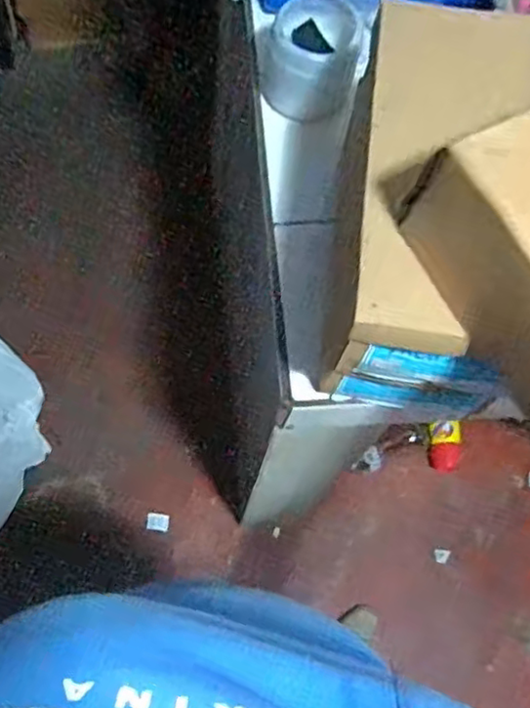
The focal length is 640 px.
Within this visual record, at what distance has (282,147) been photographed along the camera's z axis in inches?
29.40

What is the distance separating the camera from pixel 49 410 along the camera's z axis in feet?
4.829

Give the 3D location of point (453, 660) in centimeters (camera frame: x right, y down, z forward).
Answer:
(40.9, 66.6, 135.6)

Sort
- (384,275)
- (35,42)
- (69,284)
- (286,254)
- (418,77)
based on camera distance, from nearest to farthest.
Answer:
(384,275)
(418,77)
(286,254)
(69,284)
(35,42)

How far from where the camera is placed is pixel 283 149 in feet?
2.450

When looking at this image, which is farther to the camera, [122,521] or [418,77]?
[122,521]

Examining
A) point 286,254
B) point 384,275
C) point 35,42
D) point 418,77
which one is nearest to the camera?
point 384,275

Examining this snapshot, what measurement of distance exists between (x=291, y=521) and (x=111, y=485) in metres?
0.435

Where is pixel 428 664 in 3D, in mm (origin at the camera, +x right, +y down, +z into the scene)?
(360, 682, 1365)

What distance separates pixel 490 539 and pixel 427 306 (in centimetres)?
109.0

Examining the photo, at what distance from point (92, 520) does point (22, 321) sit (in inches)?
19.60

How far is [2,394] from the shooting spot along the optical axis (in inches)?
26.47

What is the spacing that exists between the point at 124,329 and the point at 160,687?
4.392 feet

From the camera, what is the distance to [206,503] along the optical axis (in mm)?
1397

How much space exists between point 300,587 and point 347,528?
0.169 metres

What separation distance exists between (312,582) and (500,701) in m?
0.443

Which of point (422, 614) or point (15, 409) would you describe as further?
point (422, 614)

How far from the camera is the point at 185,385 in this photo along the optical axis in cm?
147.5

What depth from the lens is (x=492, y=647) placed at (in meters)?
1.339

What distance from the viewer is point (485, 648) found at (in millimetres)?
1344

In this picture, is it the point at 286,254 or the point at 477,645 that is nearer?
the point at 286,254

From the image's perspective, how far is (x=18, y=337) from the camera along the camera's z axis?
58.37 inches

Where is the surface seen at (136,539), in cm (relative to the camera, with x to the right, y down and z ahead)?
(-29.4, 42.5, 139.9)
